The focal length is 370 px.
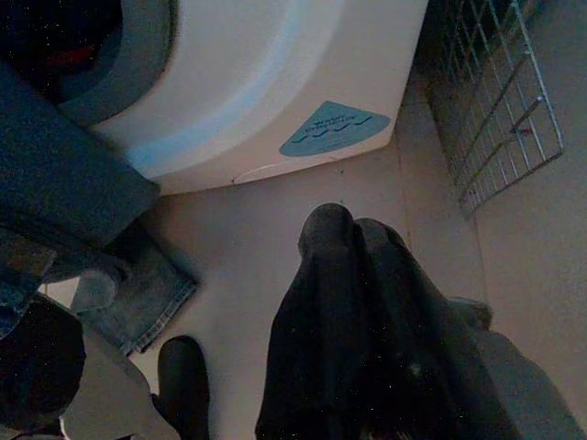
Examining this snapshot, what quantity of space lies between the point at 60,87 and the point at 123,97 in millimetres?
59

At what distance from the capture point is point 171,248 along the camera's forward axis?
1.871 ft

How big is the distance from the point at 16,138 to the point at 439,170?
0.48m

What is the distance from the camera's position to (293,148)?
1.060 feet

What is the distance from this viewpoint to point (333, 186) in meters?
0.54

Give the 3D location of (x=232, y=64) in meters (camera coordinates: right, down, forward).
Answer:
(-0.033, -0.083, 0.204)

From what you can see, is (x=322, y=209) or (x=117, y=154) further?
(x=117, y=154)

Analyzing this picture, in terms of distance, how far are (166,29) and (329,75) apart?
0.292 ft

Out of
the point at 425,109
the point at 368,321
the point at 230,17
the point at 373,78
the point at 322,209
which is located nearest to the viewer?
the point at 368,321

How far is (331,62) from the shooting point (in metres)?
0.20

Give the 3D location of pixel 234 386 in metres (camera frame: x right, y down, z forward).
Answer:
(-0.085, 0.246, 0.534)

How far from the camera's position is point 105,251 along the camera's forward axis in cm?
34.7

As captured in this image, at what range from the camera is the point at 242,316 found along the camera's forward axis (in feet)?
1.78

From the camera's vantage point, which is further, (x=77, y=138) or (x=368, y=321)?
(x=77, y=138)

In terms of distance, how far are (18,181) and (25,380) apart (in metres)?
0.13

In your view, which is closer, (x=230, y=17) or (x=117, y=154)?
(x=230, y=17)

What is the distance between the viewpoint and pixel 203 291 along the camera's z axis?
1.830 ft

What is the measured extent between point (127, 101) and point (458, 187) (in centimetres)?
43.1

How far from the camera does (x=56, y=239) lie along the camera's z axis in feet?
0.93

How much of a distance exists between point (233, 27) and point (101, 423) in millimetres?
315

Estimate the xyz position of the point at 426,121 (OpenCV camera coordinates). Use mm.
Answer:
(188, -132, 523)

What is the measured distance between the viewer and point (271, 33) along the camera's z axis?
7.13 inches

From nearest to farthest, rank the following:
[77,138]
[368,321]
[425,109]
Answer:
[368,321], [77,138], [425,109]
